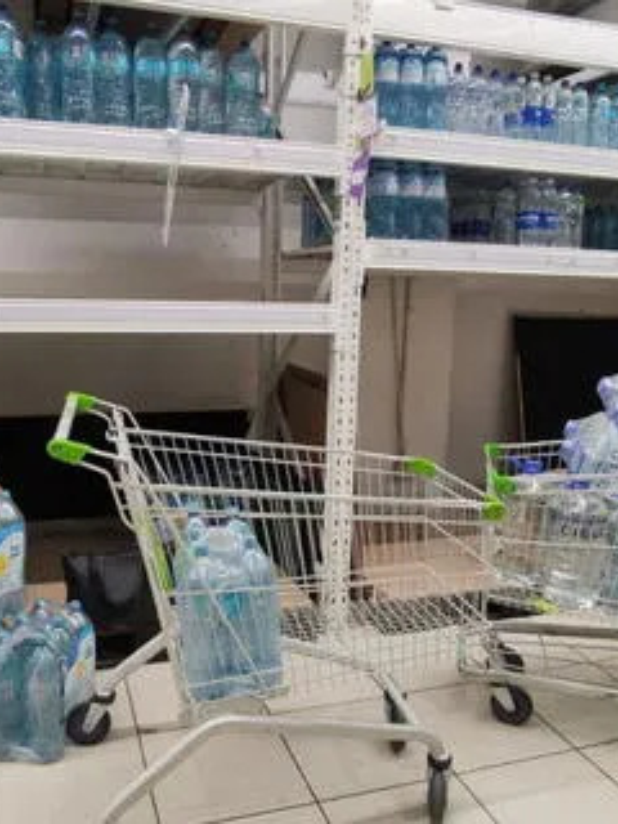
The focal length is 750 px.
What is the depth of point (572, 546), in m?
1.88
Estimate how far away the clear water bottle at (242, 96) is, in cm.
260.5
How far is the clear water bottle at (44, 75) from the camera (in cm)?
243.2
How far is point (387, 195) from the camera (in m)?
2.75
